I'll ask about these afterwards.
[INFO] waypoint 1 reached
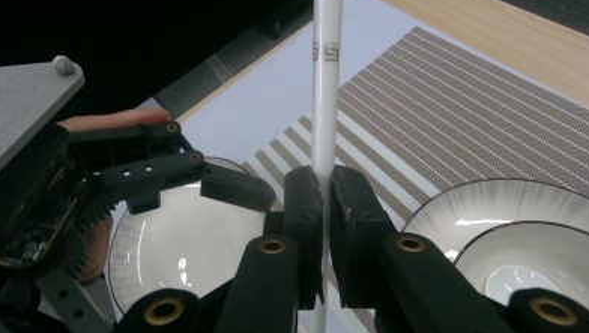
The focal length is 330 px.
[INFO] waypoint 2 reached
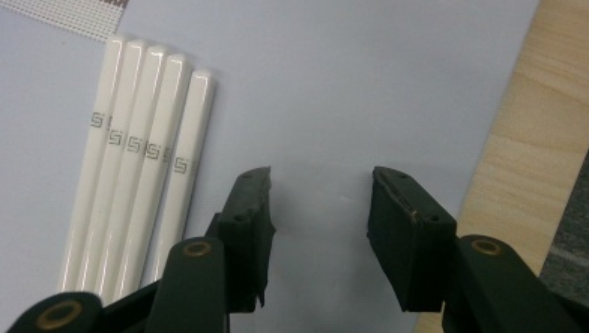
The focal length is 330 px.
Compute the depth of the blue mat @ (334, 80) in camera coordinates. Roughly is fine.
5 inches
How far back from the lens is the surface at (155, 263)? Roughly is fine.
4 inches
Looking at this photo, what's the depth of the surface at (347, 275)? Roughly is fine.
4 inches
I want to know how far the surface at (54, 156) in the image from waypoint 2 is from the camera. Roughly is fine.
5 inches
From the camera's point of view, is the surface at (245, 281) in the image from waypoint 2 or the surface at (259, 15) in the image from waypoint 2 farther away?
the surface at (259, 15) in the image from waypoint 2
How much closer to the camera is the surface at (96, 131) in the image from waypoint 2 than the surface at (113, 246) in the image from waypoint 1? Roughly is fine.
9 inches
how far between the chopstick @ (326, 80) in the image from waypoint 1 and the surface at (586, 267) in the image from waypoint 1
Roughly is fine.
9 inches
